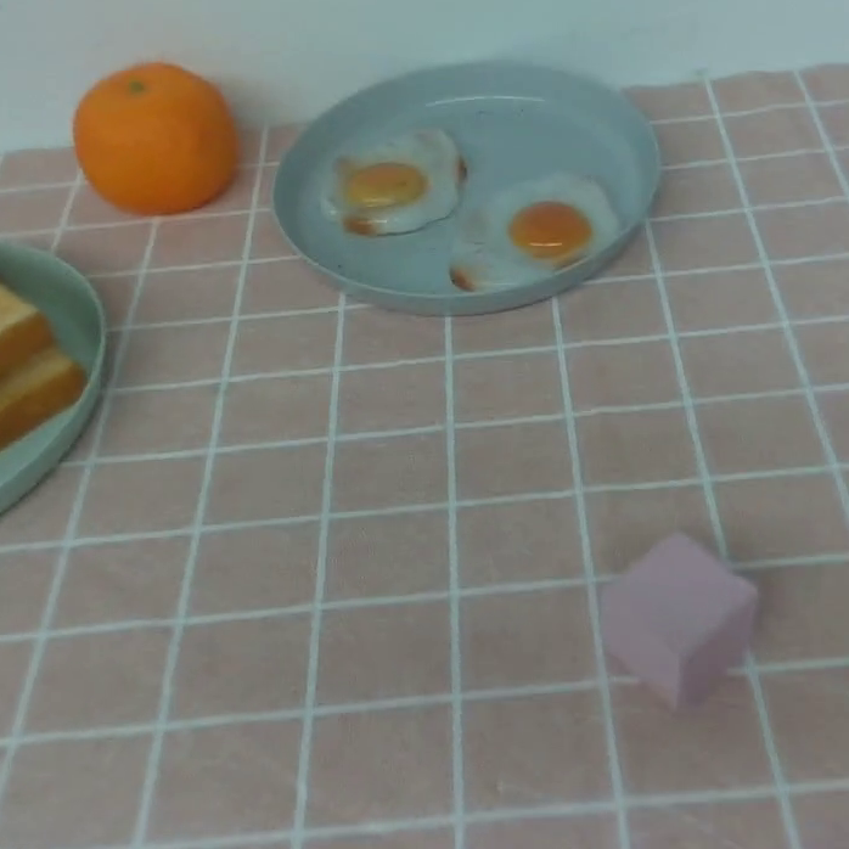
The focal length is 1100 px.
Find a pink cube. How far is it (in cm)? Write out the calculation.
Location: (680, 607)
Endpoints: (626, 571), (734, 666)
Size in pixels = √((734 − 626)² + (666 − 571)²) = 144 px
Physical size ≈ 4.7 cm
Depth = focal length × physical size / size in pixels = 1100 × 4.7 / 144 = 35.9 cm
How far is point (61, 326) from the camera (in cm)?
48.9
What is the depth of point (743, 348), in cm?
46.1
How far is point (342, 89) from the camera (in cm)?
59.8
